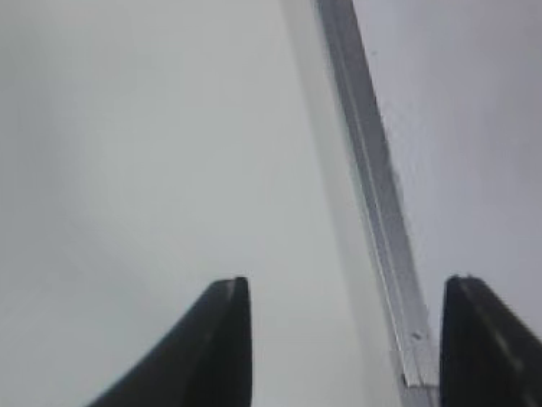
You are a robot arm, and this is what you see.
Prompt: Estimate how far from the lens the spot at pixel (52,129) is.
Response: 38.2 centimeters

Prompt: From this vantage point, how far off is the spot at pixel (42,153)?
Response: 38.3 centimeters

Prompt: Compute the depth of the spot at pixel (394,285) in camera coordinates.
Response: 36.8 centimeters

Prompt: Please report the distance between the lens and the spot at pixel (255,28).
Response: 36.9 centimeters

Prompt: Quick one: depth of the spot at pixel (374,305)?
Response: 37.2 centimeters

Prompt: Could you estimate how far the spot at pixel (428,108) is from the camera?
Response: 36.1 centimeters

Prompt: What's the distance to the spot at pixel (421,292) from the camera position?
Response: 36.8 centimeters

